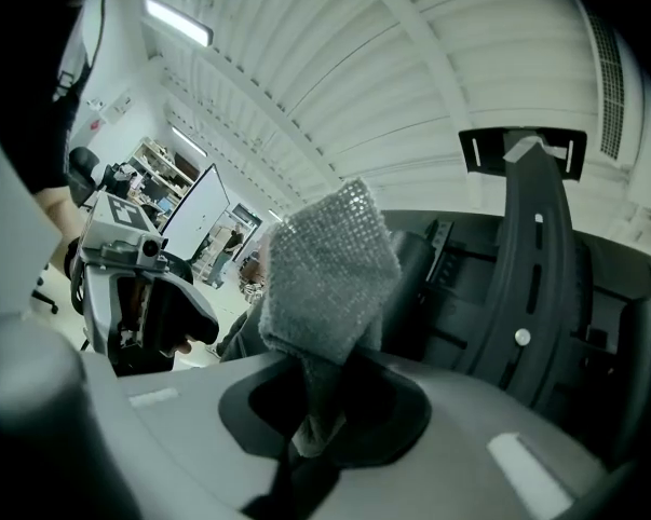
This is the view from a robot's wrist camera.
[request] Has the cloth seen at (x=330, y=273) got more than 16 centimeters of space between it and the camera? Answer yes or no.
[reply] No.
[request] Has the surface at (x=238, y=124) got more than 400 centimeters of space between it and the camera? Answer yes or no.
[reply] No.
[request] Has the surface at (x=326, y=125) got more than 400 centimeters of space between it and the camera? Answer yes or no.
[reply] No.
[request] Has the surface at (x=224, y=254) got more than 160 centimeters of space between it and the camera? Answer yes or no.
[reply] Yes.
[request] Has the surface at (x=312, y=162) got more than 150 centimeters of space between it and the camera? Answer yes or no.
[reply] Yes.
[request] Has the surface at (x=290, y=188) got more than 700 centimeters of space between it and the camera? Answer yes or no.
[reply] No.
